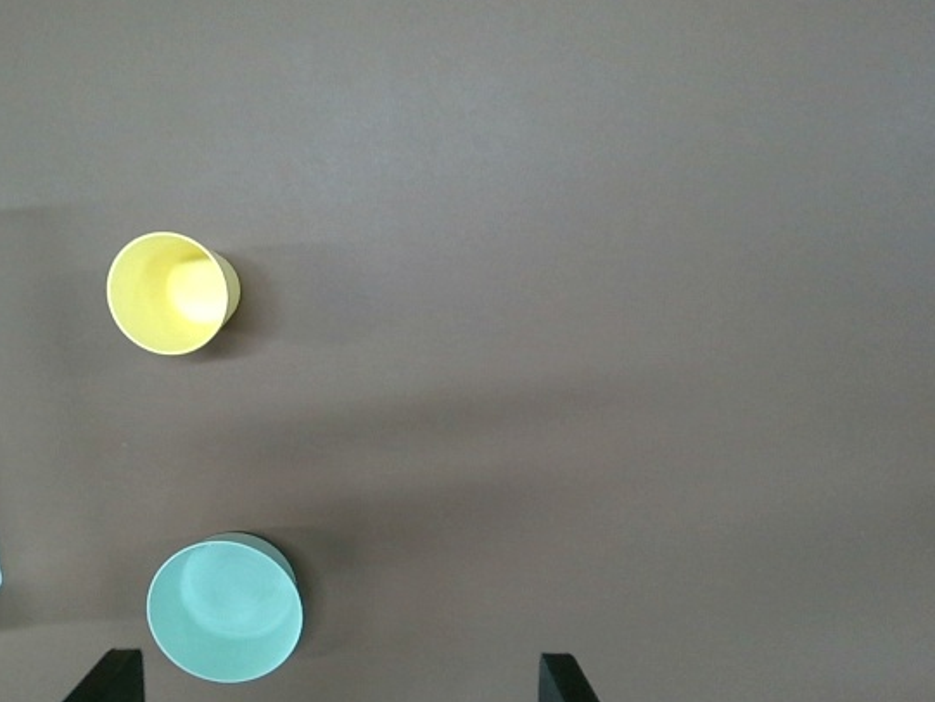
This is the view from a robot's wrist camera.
Along the camera's viewing axis, the pale mint-green bowl is 56.2 centimeters out.
The distance from the camera to the yellow cup is 48.1 centimeters.
From the image, the width of the pale mint-green bowl is estimated at 11.7 centimeters.
